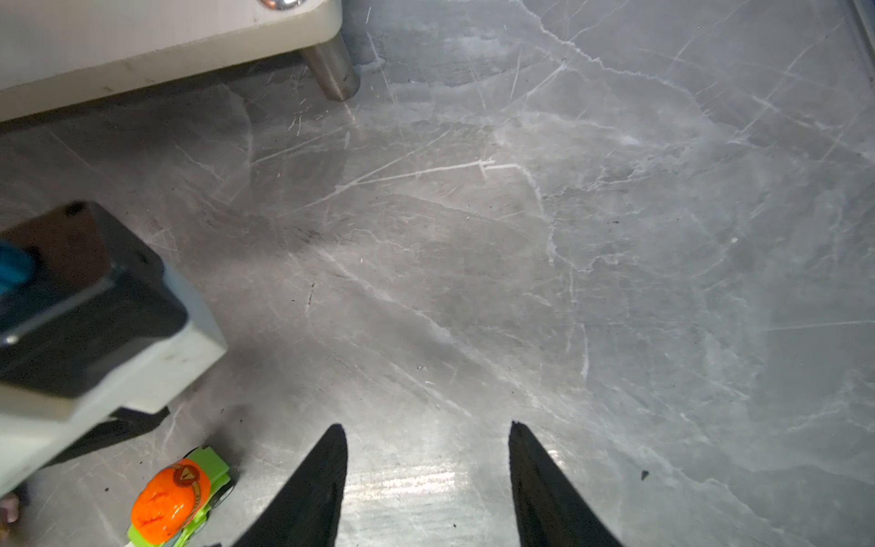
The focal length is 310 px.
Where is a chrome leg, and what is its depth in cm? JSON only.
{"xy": [326, 58], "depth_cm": 16.6}
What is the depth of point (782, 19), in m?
0.182
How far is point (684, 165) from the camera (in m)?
0.177
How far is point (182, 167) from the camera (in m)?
0.205
